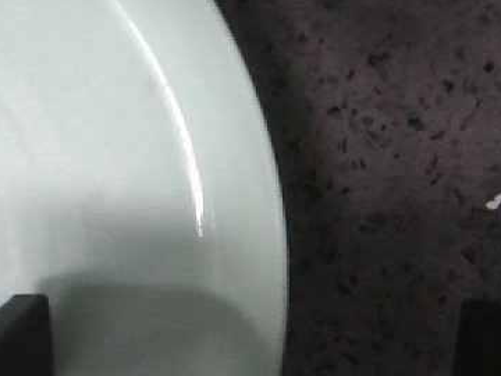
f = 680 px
1. In which lateral direction, left or right, does the plate at (39, 121) sit relative to the gripper?
left
2. Along the approach vector, what's the offset from the TCP to the plate at (39, 121)?
2 centimetres
